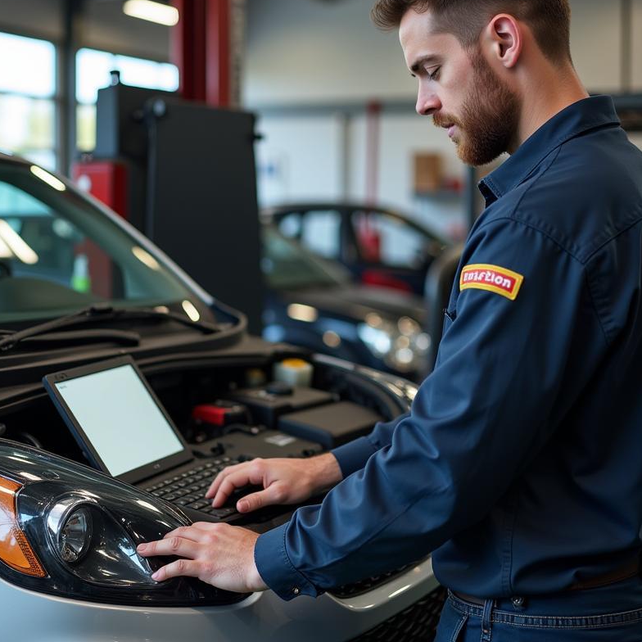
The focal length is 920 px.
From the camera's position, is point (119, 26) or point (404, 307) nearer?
point (404, 307)

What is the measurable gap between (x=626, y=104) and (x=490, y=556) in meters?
4.02

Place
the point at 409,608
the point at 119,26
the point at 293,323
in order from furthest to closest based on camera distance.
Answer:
the point at 119,26, the point at 293,323, the point at 409,608

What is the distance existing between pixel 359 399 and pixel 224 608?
109 centimetres

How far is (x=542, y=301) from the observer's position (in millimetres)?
1169

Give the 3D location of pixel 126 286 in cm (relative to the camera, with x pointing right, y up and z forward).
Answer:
(-57, 10, 267)

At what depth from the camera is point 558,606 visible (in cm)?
126

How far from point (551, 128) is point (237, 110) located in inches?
128

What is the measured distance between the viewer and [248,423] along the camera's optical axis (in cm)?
226

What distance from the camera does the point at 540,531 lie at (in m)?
1.25

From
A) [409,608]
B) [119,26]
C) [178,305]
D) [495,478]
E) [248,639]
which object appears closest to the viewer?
[495,478]

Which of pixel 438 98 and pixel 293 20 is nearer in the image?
pixel 438 98

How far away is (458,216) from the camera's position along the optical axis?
14.0 m

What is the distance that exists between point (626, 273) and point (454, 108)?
35 centimetres

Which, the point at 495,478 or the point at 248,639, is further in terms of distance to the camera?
the point at 248,639

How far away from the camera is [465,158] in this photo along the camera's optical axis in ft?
4.60

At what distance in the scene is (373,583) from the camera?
175 cm

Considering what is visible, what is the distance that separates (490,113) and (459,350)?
1.18 ft

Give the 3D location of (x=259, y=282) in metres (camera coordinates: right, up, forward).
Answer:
(-0.30, 0.19, 4.50)

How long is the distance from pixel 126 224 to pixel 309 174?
12.8m

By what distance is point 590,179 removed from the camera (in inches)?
48.0

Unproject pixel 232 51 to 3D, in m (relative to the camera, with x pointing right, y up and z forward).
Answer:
(-0.51, 1.55, 5.30)

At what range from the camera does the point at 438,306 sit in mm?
3368
